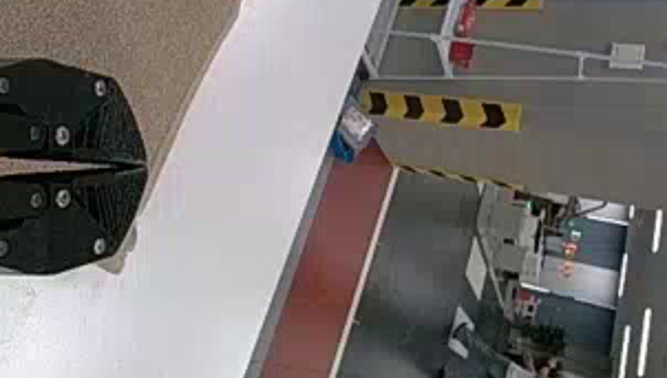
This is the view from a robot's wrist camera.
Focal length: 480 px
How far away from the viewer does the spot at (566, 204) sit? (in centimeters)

About 1048.4cm.

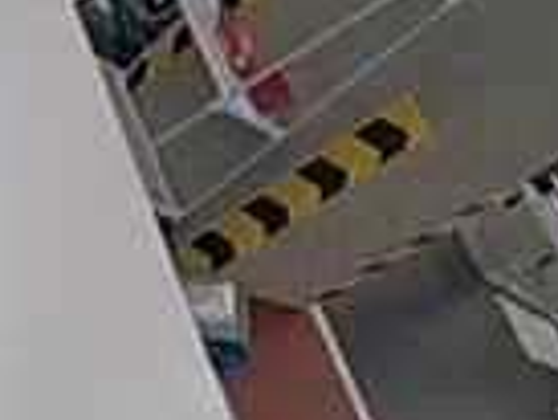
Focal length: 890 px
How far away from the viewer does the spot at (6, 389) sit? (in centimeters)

About 42.9cm.

